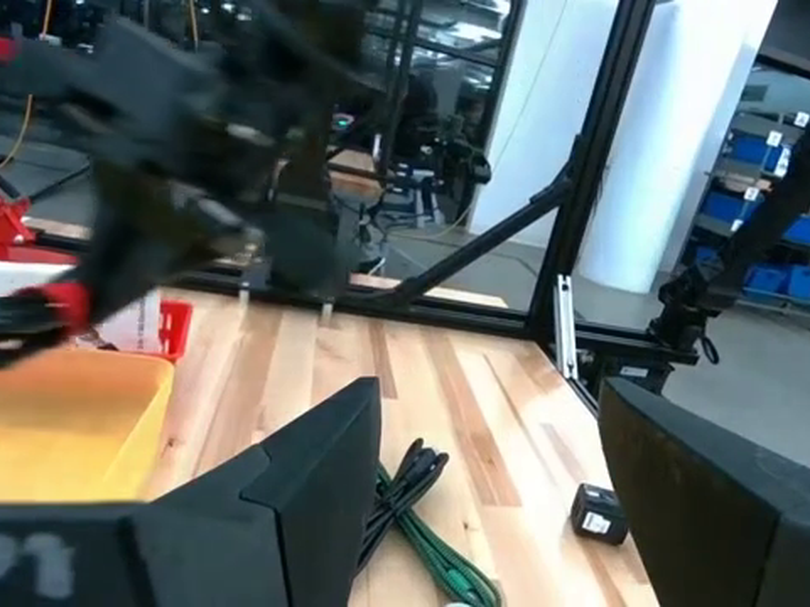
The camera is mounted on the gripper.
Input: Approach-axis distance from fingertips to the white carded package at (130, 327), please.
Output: 31.4 centimeters
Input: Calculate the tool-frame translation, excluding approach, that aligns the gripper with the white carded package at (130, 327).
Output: 26.7 centimeters to the left; 11.0 centimeters down
